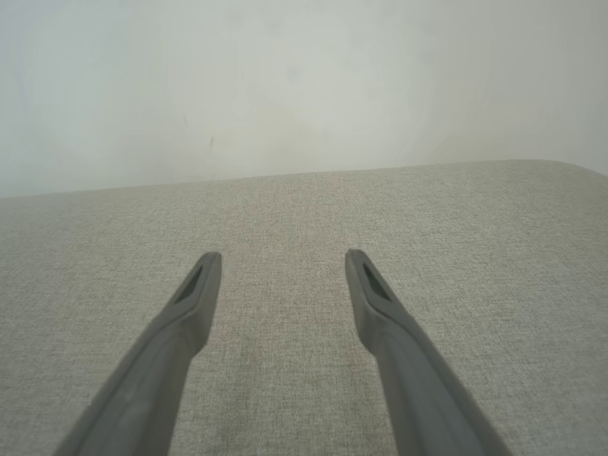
Query: Which is closer to where the photo was taken from, the surface at (52, 189) or the pale wall at pixel (268, 82)? Reply in plain English.
Result: The pale wall at pixel (268, 82) is the nearer one.
Query: Estimate the true distance between the pale wall at pixel (268, 82) and the surface at (390, 133). Round it. Reply in plain English.
Result: It comes to 20 cm.
Query: what is distance of the surface at (590, 424) to the camera
Round it. Reply in plain English.
Result: Around 12 cm.
Query: Figure out whether the surface at (565, 247) or the surface at (122, 202) is nearer the camera. Reply in plain English.
Result: The nearer one is the surface at (565, 247).
Query: Which has more distance from the camera: the surface at (596, 400) or the surface at (440, 112)? Reply in plain English.
Result: The surface at (440, 112) is further.
